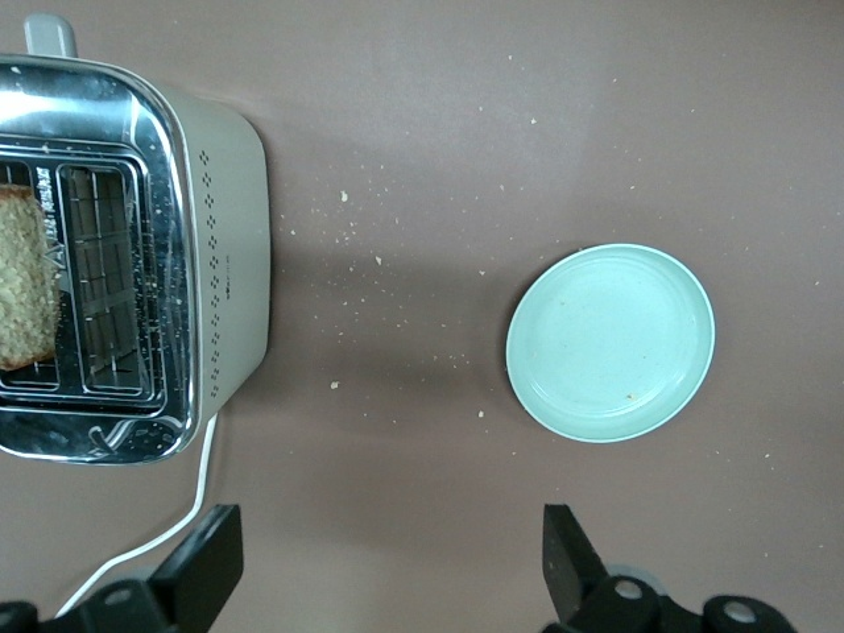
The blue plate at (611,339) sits 0.393m from the gripper's fingertips.
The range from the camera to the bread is 0.305m.
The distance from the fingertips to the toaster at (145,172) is 0.244m.
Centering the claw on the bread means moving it 0.230m left and 0.079m up.
